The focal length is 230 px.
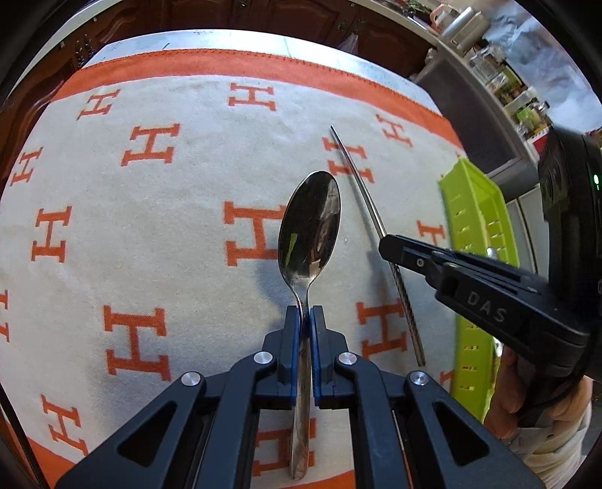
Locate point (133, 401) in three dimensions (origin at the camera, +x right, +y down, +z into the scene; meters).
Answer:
(-0.105, 0.093, 0.095)

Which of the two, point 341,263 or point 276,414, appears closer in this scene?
point 276,414

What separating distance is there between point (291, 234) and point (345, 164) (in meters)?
0.12

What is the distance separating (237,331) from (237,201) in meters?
0.09

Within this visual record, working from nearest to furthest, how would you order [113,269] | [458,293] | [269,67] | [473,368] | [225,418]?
[225,418]
[458,293]
[113,269]
[473,368]
[269,67]

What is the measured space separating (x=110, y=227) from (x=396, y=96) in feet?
1.32

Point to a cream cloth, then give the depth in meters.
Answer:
[169,244], 0.132 meters

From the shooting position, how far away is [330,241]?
0.12 m

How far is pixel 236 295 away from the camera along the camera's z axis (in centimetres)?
13.7

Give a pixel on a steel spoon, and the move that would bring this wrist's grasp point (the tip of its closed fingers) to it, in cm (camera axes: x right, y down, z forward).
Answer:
[310, 221], offset (0.6, -5.2, -1.2)

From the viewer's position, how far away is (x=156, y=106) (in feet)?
0.50

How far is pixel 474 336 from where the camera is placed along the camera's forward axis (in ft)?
0.54

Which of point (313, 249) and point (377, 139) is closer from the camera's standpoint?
point (313, 249)

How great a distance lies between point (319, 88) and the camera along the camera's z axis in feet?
0.73

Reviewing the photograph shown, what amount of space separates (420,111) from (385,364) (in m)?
0.38

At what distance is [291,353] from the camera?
0.272 feet

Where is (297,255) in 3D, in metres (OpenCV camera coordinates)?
(-0.001, 0.000, 0.118)

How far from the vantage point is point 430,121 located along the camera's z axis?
29.7 cm

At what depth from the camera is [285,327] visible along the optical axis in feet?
0.33
